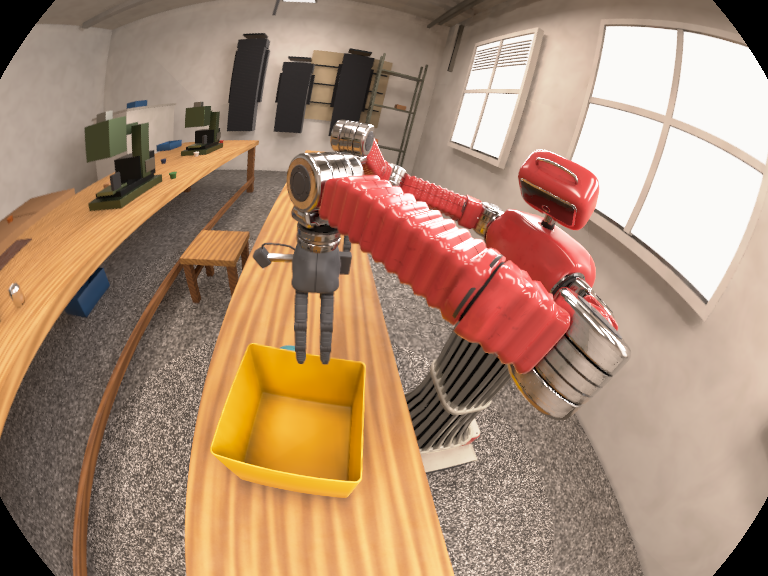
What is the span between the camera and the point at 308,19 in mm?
3047

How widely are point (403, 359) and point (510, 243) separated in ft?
4.325

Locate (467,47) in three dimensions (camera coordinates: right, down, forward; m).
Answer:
(1.448, -4.172, 3.052)

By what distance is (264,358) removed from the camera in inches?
18.05

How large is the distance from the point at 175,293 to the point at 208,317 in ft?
1.559

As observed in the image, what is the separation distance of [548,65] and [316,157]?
318.2cm

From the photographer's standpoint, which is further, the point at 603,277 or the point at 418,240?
the point at 603,277

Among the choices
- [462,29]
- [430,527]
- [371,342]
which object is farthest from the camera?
[462,29]

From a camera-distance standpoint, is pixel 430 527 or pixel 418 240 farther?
pixel 430 527

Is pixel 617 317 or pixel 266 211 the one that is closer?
pixel 617 317

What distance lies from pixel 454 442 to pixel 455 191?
139.70 inches

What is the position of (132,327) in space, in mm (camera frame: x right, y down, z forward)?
(-1880, 295, 1315)

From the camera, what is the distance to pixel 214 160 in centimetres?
205.7

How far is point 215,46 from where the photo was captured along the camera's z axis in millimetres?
2882

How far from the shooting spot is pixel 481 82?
2.703m

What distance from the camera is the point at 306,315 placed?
35.1 centimetres

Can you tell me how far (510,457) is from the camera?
1265mm

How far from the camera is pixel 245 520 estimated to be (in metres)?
0.300

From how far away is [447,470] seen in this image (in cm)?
117.4

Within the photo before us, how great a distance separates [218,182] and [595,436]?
6.179 meters

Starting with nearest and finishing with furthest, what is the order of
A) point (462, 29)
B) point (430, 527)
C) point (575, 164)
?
1. point (430, 527)
2. point (575, 164)
3. point (462, 29)

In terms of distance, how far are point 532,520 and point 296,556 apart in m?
1.464

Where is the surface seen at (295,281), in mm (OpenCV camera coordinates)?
(-117, -9, 335)
